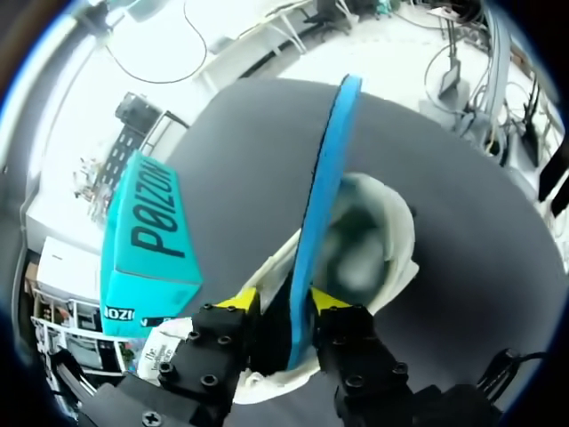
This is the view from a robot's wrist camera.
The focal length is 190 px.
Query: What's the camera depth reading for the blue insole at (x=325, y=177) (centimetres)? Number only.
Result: 7.4
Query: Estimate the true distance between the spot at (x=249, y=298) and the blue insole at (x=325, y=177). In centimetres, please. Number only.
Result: 8.0
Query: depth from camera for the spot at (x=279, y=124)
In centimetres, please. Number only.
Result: 31.3
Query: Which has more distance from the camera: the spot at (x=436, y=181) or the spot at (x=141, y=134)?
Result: spot at (x=141, y=134)
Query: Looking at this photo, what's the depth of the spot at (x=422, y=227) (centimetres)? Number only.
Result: 15.4
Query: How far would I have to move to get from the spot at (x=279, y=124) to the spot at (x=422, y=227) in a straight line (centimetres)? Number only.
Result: 28.5
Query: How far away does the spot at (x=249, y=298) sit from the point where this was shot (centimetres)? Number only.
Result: 10.4
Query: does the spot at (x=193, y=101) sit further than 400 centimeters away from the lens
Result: No.
